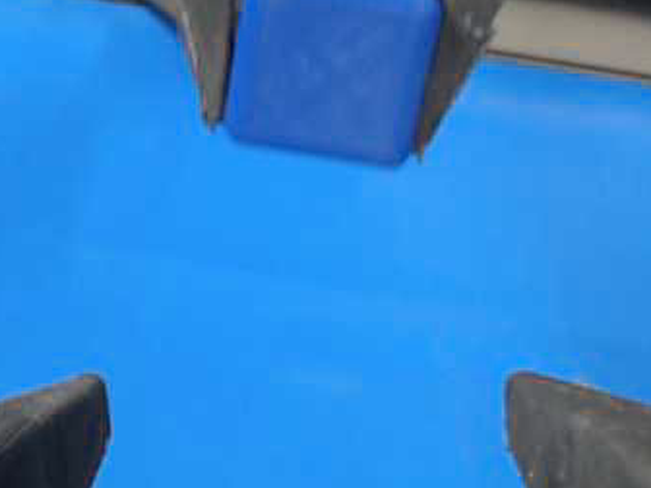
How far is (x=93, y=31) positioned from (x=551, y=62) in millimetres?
278

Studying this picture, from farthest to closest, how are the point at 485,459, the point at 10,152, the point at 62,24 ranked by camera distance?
the point at 62,24 > the point at 10,152 > the point at 485,459

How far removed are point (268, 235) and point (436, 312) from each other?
92 mm

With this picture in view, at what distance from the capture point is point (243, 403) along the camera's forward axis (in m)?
0.529

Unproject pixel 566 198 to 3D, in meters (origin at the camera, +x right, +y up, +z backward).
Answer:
(0.131, 0.025, -0.687)

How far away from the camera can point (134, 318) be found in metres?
0.558

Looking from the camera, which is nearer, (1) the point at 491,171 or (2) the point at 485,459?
(2) the point at 485,459

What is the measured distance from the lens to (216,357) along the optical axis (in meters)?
0.549

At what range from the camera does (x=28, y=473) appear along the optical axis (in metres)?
0.126

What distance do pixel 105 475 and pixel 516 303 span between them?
0.229 meters

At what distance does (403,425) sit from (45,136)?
9.83 inches

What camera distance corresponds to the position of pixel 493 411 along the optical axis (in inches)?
21.79

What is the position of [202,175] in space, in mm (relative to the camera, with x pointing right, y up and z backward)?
(-63, 35, -652)

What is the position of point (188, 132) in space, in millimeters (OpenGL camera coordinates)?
(-73, 59, -679)

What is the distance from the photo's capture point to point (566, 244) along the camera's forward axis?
65.6cm

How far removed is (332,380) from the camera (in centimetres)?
55.1

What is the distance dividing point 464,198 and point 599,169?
9.0cm

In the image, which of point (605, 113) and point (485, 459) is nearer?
point (485, 459)

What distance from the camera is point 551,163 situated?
71.0cm

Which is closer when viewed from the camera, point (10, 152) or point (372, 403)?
point (372, 403)

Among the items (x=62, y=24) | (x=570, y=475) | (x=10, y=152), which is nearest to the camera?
(x=570, y=475)

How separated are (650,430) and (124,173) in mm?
541

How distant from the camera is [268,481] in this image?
0.498 meters
